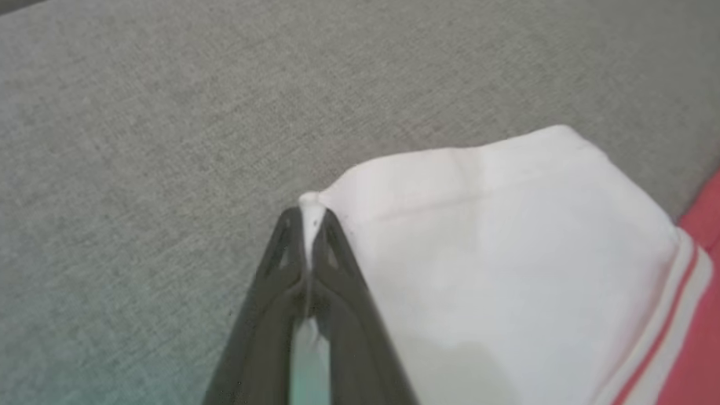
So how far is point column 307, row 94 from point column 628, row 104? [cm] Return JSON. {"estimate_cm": 17.0}
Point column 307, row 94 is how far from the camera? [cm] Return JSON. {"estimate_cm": 13.0}
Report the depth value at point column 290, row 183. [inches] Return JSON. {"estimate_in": 4.5}
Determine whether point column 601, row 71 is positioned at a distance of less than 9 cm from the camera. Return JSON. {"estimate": false}
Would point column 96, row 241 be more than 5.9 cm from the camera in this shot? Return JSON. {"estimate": true}
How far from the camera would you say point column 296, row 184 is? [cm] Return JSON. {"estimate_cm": 11.5}
